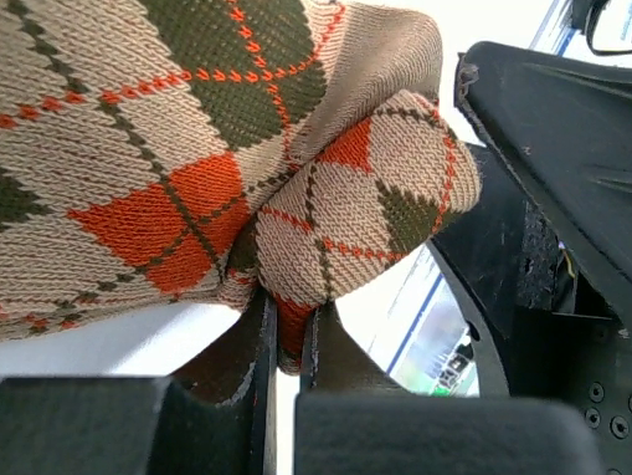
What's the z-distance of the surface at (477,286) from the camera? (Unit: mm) That's 162 mm.
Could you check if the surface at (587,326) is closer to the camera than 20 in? yes
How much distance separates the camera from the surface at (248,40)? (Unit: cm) That's 9.2 cm.
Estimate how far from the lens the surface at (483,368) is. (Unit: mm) About 174 mm.
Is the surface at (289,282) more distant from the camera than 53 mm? yes
